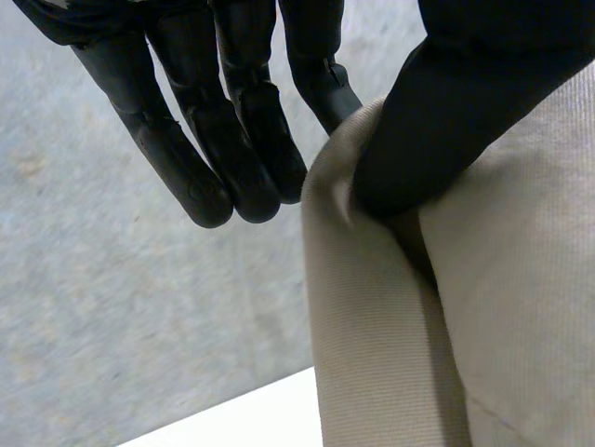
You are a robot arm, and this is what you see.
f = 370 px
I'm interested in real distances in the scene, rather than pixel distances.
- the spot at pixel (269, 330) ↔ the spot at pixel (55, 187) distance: 15.0 inches.
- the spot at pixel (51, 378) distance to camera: 19.1 inches.
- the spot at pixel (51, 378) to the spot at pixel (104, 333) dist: 3.2 inches.
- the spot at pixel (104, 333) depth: 20.1 inches.
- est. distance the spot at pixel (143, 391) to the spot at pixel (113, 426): 2.3 inches.
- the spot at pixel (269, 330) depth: 24.3 inches.
